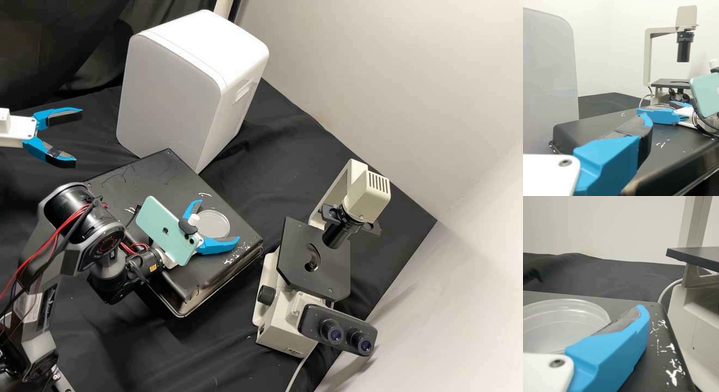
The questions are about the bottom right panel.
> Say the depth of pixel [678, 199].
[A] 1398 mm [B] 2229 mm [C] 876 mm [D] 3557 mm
C
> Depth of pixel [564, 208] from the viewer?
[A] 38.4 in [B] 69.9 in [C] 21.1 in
A
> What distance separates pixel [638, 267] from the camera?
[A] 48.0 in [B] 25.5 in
B
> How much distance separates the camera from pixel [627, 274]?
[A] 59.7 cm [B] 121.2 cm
A
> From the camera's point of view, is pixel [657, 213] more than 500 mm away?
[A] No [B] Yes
B
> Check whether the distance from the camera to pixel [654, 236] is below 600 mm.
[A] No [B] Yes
A
